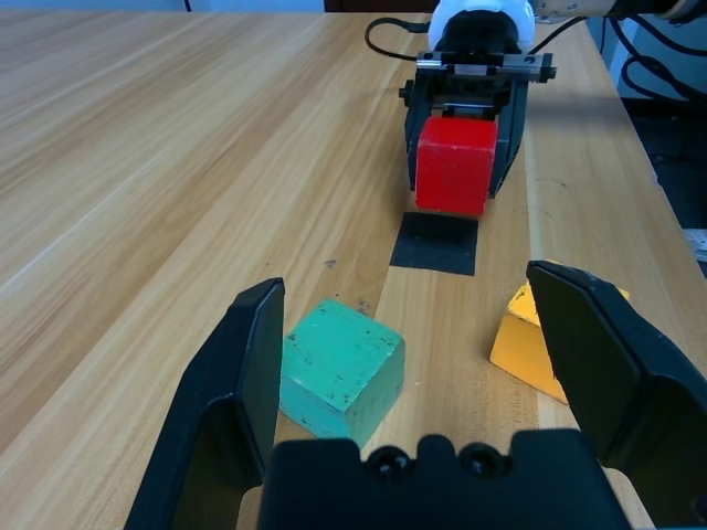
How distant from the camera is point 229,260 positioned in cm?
26.7

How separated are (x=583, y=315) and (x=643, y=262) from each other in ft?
0.640

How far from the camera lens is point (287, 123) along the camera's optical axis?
0.409 metres

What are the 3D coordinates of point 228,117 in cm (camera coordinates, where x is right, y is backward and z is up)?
(-12.5, -42.6, 14.7)

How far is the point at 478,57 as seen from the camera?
254mm

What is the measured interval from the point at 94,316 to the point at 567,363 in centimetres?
23.5

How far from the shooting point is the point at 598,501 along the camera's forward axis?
0.051 m

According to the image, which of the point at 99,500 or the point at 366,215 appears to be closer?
the point at 99,500

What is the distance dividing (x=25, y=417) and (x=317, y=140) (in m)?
0.283

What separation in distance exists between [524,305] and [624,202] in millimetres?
169

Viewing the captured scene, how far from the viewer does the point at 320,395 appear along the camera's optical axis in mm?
155

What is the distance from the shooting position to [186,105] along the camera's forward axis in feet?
1.489

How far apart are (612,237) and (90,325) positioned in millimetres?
307

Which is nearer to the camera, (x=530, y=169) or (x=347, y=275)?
(x=347, y=275)

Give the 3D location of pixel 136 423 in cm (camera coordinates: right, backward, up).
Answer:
(-9.6, -18.9, -6.8)

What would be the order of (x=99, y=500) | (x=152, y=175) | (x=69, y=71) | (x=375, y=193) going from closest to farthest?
(x=99, y=500), (x=375, y=193), (x=152, y=175), (x=69, y=71)

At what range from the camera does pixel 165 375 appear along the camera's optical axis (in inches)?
8.14

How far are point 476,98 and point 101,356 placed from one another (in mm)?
262

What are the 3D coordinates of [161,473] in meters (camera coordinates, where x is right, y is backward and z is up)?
(-0.029, -0.064, -0.030)

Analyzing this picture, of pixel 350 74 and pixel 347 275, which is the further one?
pixel 350 74

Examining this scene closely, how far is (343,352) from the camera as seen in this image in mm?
168

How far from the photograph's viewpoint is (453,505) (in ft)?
0.172

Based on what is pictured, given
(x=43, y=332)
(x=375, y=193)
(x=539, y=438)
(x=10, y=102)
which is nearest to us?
(x=539, y=438)
